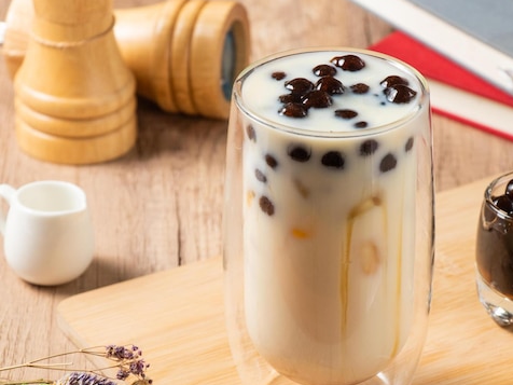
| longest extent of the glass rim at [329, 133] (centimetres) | 7.3 |
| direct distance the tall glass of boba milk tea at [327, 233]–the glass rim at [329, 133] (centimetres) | 4.1 |
